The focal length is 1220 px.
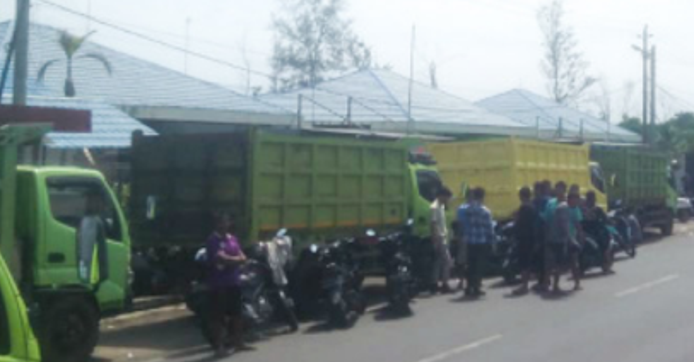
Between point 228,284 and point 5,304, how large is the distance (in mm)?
9561

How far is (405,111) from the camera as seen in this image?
3798 centimetres

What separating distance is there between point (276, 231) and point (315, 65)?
40.7 metres

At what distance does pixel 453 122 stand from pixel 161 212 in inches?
881

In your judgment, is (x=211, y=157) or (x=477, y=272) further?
(x=477, y=272)

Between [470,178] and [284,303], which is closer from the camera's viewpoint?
[284,303]

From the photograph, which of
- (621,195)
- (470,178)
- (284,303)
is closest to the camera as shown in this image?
(284,303)

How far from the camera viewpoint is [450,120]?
38650 millimetres

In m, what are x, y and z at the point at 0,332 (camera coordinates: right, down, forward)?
(-1.26, 0.55, 4.53)

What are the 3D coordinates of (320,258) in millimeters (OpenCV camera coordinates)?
(-368, 1085, 17100)

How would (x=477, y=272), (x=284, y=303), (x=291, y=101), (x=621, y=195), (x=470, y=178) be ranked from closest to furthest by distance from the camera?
(x=284, y=303) → (x=477, y=272) → (x=470, y=178) → (x=621, y=195) → (x=291, y=101)

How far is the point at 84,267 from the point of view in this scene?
40.7 feet

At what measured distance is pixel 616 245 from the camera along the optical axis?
26.0 meters

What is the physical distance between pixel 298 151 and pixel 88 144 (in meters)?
6.23

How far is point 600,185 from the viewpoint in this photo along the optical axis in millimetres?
29004

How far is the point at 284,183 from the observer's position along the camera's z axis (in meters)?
16.6

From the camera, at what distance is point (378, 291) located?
21083mm

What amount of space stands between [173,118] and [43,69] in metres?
2.97

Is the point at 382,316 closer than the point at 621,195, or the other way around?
the point at 382,316

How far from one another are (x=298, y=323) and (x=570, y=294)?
549 centimetres

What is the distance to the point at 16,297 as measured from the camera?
461 cm

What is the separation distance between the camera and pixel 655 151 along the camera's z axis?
1373 inches

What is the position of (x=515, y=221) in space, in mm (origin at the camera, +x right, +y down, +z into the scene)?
(2982, 713, 21555)
